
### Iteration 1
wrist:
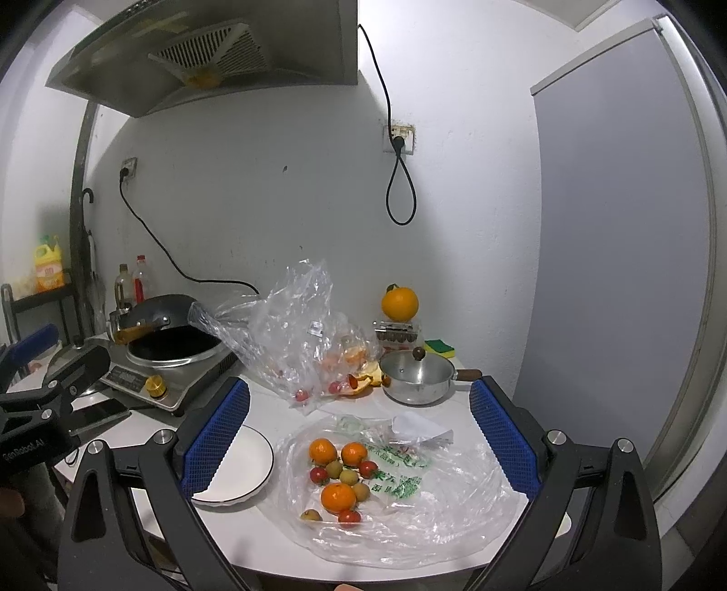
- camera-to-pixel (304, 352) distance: 55 centimeters
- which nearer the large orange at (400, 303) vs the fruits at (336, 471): the fruits
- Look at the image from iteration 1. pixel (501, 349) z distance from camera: 86 centimeters

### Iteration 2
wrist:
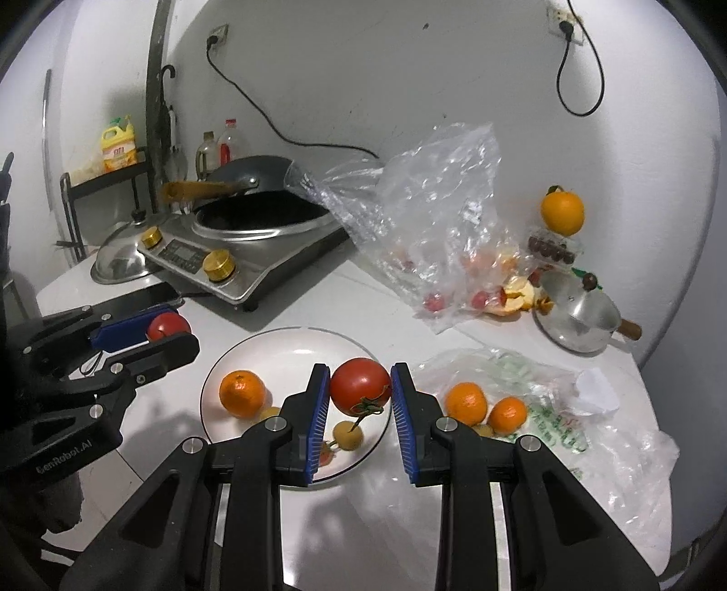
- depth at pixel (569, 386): 20 centimeters
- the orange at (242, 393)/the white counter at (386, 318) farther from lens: the white counter
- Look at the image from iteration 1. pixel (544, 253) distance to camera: 57 centimeters

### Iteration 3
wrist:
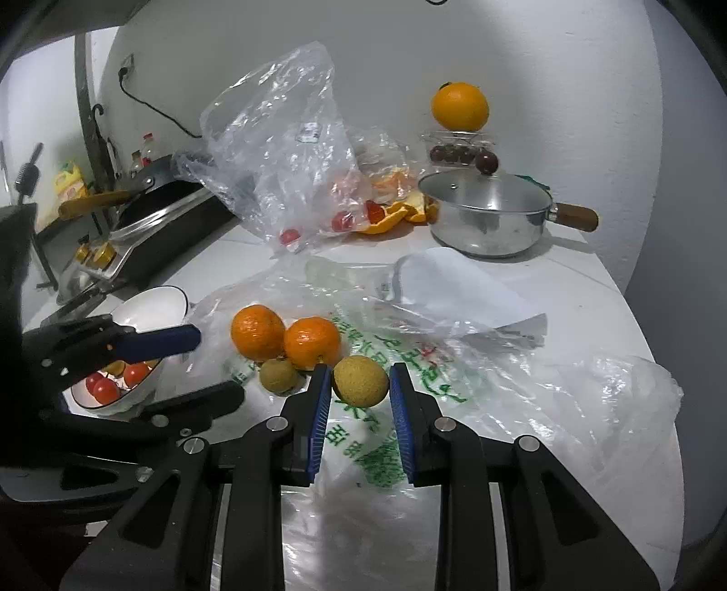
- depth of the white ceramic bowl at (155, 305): 27 centimeters

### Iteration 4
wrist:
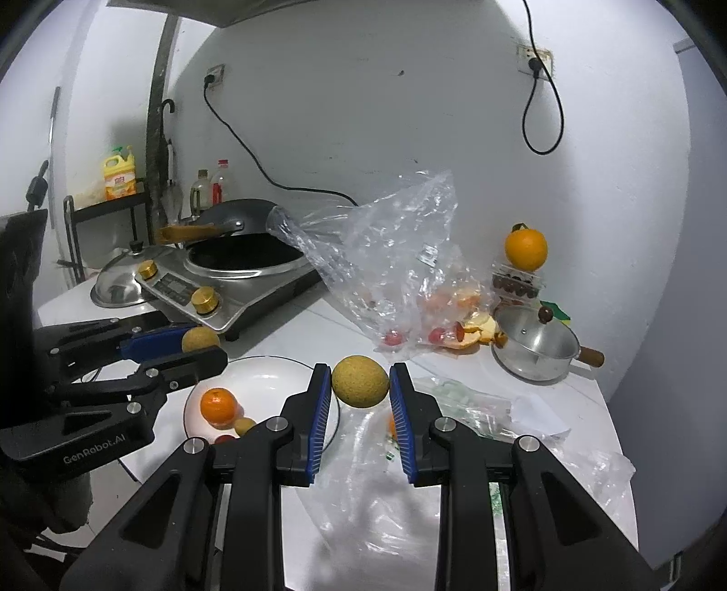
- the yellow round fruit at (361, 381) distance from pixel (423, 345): 34 centimeters
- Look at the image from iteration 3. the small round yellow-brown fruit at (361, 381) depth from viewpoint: 11 centimeters

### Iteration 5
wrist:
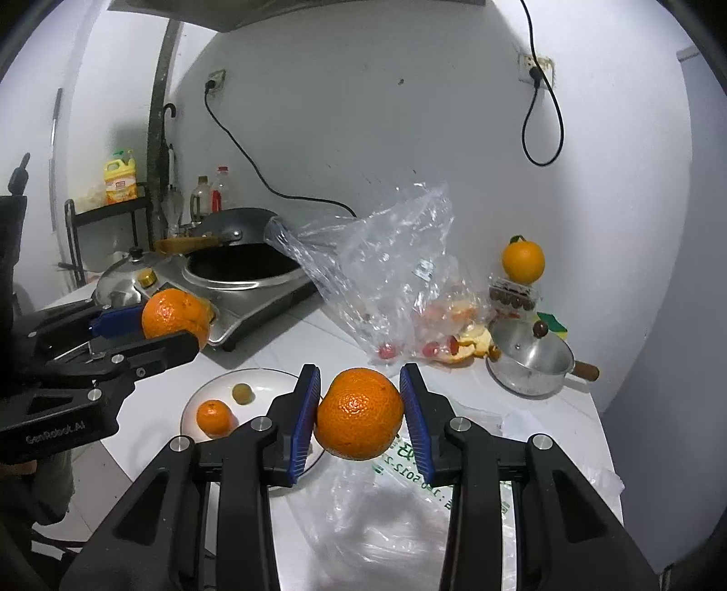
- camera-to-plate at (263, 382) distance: 34 centimeters

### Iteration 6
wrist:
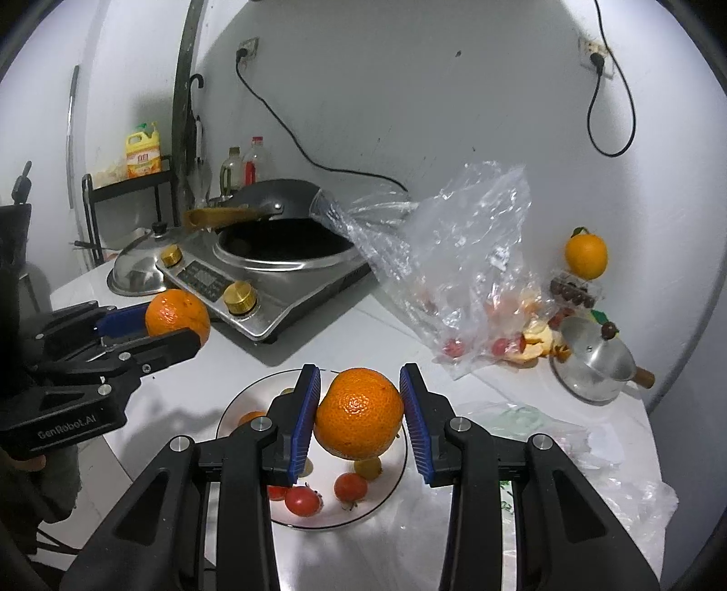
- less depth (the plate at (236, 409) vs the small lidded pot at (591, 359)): the plate
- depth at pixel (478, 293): 36 centimeters
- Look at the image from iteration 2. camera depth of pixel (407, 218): 36 centimeters
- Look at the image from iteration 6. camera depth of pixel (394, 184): 63 centimeters
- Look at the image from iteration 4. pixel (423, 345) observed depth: 44 centimeters
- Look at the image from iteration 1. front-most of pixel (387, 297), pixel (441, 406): pixel (441, 406)
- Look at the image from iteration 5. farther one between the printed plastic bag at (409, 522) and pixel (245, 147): pixel (245, 147)
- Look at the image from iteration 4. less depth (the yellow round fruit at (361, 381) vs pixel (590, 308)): the yellow round fruit at (361, 381)
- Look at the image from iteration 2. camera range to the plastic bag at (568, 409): 20 centimeters
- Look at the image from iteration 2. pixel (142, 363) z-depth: 10 centimeters
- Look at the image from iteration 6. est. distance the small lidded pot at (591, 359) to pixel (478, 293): 21 centimeters
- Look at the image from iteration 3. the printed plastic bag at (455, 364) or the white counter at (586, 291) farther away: the white counter
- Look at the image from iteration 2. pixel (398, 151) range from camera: 59 centimeters
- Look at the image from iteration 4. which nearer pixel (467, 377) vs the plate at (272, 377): the plate at (272, 377)
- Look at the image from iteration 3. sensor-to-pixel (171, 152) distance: 65 centimeters
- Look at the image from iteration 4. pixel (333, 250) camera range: 52 centimeters
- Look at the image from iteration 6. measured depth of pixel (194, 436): 23 centimeters
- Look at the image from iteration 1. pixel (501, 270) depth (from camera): 81 centimeters
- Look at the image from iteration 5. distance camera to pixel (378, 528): 20 centimeters
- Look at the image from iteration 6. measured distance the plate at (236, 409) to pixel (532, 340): 43 centimeters
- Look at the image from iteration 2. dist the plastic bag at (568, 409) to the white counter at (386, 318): 26 centimeters
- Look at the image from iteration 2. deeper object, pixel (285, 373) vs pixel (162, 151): pixel (162, 151)
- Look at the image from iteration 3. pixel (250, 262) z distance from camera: 35 centimeters
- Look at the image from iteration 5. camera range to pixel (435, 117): 54 centimeters
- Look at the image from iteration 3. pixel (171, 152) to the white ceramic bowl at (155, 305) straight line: 70 centimeters
